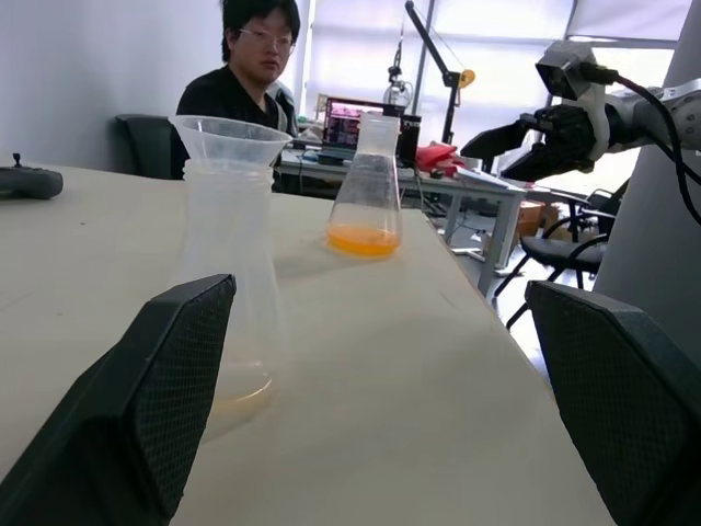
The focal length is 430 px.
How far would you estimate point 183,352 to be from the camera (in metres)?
0.07

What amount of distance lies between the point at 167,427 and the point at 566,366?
74 mm

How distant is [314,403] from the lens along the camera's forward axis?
0.845 ft

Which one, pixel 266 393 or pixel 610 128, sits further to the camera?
pixel 610 128

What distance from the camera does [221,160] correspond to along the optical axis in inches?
7.16

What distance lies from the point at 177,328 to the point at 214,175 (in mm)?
125

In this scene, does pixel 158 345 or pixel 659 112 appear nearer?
pixel 158 345

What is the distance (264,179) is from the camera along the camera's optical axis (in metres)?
0.20

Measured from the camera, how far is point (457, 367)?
322mm

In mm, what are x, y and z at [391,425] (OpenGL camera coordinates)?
(25, -93, -249)

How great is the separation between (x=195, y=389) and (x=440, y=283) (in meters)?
0.43

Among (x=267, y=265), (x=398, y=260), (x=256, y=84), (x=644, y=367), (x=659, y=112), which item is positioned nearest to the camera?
(x=644, y=367)

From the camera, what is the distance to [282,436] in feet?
0.75

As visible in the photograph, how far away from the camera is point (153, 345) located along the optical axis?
0.07 metres

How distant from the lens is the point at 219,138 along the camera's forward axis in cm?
17.8

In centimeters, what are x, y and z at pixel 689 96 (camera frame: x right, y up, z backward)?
(30.1, 14.8, -37.4)

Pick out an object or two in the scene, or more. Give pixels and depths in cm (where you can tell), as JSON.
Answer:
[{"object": "seated person", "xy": [246, 60], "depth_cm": 101.4}, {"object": "funnel", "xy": [231, 136]}]
